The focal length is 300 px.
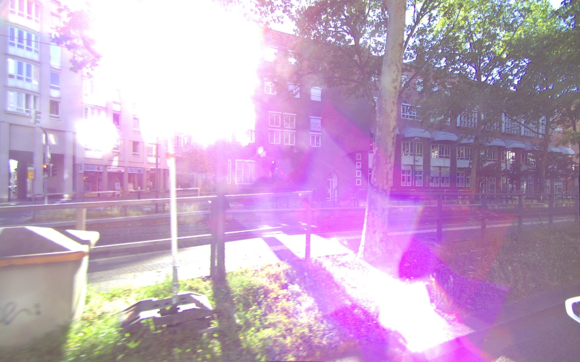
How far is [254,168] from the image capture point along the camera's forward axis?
30.9 metres

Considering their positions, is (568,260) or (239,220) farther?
(239,220)

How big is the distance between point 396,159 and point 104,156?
34891mm

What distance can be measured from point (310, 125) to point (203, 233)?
26462mm

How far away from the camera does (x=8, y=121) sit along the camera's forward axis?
2603 cm

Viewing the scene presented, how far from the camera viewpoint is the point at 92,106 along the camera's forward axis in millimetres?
31291

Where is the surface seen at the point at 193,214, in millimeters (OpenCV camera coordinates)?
(-3965, 1234, 11968)

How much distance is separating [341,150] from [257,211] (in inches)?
927

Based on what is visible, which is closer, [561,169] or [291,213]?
[291,213]

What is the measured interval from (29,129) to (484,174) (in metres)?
58.6

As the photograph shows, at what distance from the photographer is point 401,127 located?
129ft

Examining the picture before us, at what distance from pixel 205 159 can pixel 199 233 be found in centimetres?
4072

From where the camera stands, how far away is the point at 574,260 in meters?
5.20

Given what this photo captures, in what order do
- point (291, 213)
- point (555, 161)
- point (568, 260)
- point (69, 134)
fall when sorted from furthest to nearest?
point (555, 161)
point (69, 134)
point (291, 213)
point (568, 260)

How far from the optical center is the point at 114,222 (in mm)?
10645

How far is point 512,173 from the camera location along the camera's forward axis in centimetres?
4352

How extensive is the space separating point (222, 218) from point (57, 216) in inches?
441

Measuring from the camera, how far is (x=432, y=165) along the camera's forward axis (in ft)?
139

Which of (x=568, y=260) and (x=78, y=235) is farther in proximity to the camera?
(x=78, y=235)

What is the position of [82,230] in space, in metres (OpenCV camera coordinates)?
(-6.33, 1.39, 8.99)

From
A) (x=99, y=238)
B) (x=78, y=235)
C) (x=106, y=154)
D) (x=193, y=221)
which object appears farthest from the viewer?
(x=106, y=154)

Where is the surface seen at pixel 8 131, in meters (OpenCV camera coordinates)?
(-24.80, -4.39, 26.01)

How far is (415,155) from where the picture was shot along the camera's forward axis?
39.8 metres
